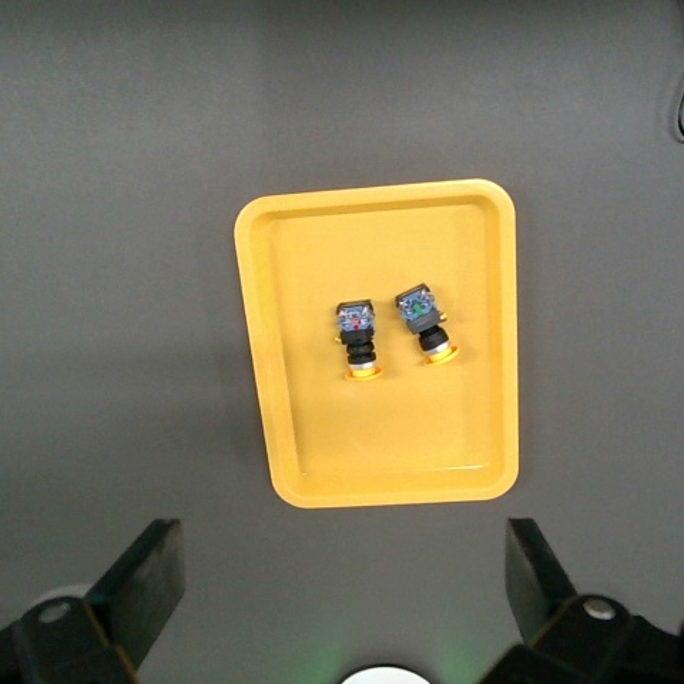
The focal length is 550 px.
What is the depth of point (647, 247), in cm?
54.1
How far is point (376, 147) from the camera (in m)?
0.530
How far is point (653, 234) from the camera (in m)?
0.538
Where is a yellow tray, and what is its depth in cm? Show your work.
Location: (425, 433)
Edge pixels: (372, 188), (396, 502)
Size in the image = sqrt((396 - 372)^2 + (502 - 188)^2) = 315 px
Real size: about 33.2 cm
Distance from the camera = focal length * real size / size in the image = 550 * 33.2 / 315 = 58.0 cm
